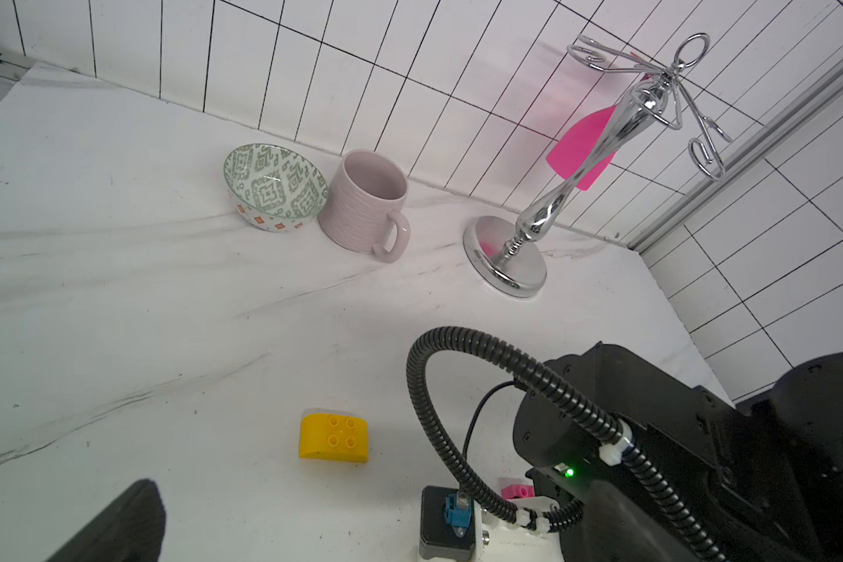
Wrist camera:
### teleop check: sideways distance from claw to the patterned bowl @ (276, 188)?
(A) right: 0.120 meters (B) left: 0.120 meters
B

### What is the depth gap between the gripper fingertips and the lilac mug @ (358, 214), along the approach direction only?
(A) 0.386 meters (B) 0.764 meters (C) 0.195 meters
A

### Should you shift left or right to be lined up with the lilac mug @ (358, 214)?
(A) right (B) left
B

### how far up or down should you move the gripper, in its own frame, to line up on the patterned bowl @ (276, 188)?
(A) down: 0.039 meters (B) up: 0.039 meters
A

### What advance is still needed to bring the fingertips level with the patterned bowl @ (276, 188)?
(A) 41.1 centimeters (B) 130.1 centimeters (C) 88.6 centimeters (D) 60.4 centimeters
A

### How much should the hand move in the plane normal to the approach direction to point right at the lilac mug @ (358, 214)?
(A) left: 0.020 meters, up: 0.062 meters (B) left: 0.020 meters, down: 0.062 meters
B

